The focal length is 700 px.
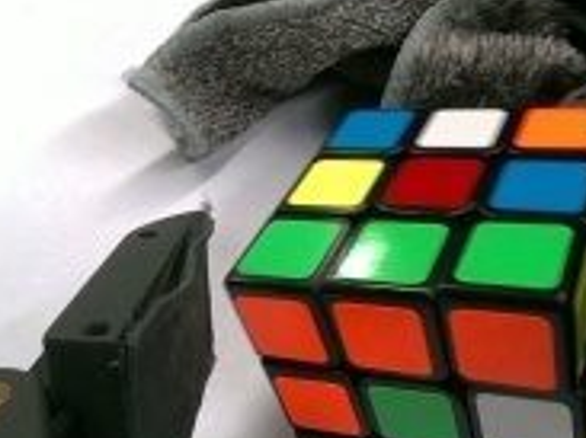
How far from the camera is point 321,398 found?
0.11 metres

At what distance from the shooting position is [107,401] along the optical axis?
0.240 feet

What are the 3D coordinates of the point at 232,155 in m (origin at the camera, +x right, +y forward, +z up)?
(-0.018, 0.208, 0.019)

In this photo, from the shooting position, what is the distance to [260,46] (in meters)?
0.19

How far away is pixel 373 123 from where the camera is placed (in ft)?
0.45

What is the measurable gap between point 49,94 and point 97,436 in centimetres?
15.4

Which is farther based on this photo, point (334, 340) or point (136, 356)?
point (334, 340)

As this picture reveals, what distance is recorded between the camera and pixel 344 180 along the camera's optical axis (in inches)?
4.59

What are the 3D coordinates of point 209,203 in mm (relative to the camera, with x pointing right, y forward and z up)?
(-22, 192, 4)

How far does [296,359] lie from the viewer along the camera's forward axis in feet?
0.34

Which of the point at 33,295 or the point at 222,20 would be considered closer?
the point at 33,295

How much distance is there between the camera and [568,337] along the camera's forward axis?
83mm

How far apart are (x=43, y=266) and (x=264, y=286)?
87mm

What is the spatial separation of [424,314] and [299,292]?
0.02 meters

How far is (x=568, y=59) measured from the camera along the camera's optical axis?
18.8 centimetres

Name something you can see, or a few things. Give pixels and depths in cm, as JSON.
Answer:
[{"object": "cube", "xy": [427, 334], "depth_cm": 9.1}]

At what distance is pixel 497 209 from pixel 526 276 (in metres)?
0.01

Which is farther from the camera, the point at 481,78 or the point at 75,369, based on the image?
the point at 481,78
